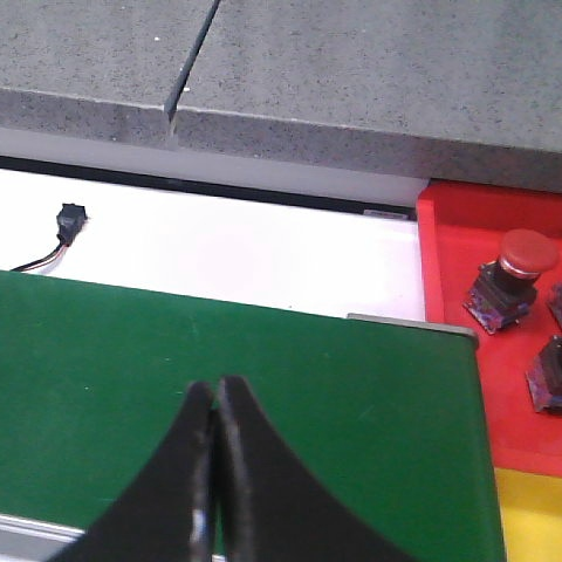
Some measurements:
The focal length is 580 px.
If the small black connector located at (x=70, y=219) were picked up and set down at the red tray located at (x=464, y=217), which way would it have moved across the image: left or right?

right

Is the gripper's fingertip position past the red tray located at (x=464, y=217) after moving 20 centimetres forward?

no

